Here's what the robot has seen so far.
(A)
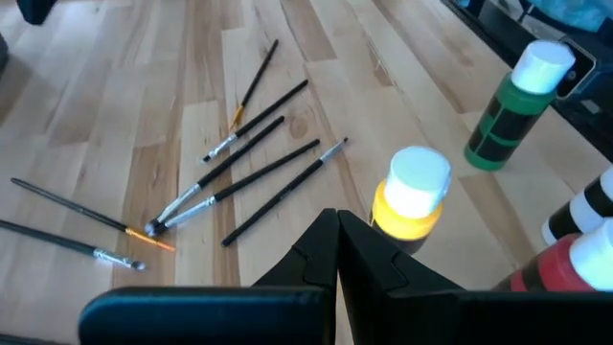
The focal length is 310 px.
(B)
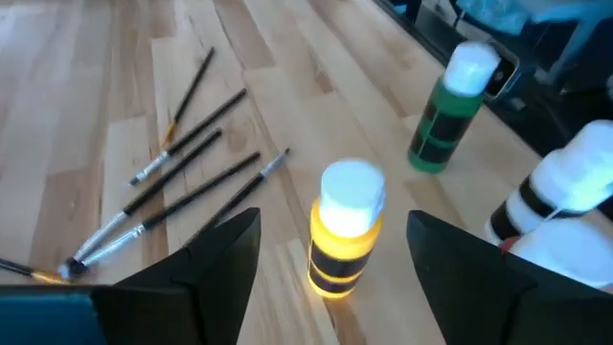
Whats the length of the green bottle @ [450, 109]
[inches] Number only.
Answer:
4.0
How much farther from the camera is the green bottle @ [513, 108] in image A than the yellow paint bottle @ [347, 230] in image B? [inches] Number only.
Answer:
3.0
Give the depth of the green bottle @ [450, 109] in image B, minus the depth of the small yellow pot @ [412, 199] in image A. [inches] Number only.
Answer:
2.8
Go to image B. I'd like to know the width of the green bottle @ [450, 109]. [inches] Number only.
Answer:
1.3
